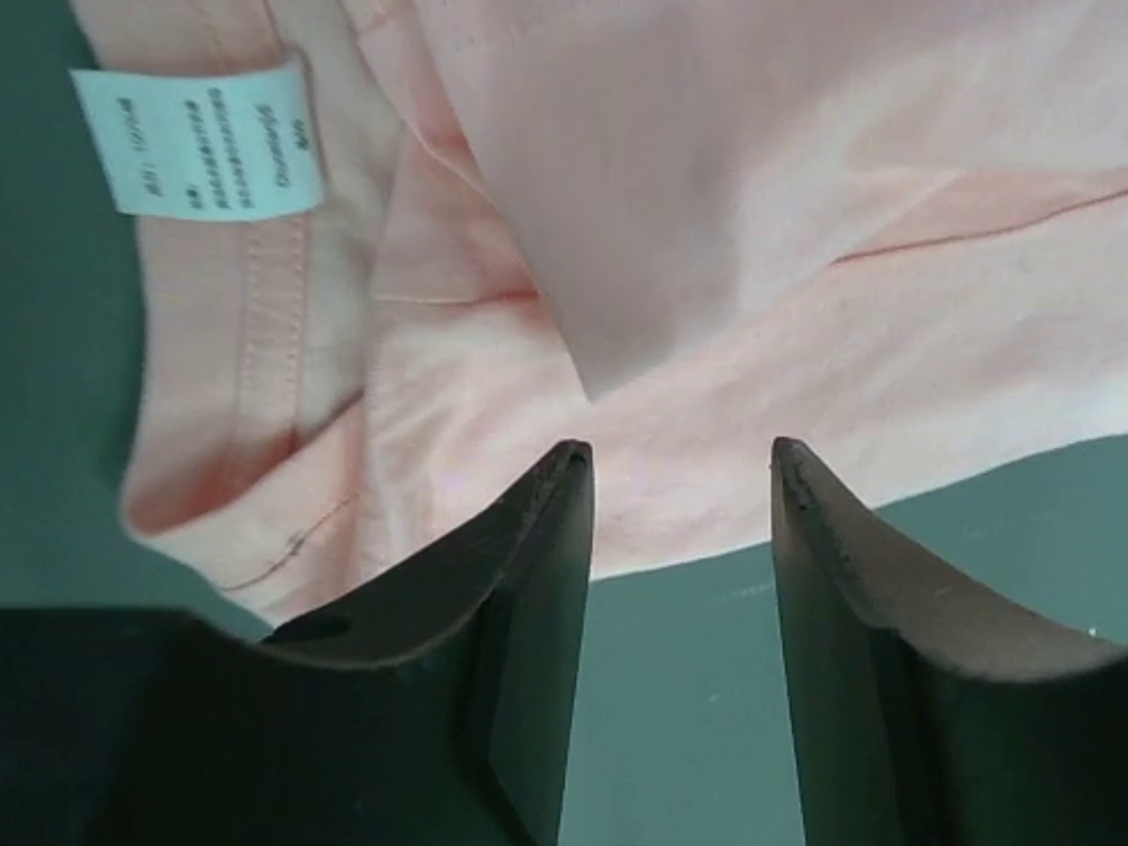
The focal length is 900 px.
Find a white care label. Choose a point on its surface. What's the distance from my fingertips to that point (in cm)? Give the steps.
Where the fingertips would meet: pixel (678, 462), depth ≈ 14.9 cm
White care label: pixel (200, 140), depth ≈ 14.3 cm
Forward = object depth - fingertip depth = 14.3 - 14.9 = -0.6 cm
Right of the fingertips ≈ -7.7 cm
Down from the fingertips ≈ -5.3 cm
Total distance = √(forward² + right² + down²) = √((-0.6)² + (-7.7)² + (-5.3)²) = 9.4 cm
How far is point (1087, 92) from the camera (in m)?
0.176
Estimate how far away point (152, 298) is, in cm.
16.0
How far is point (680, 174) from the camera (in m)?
0.160
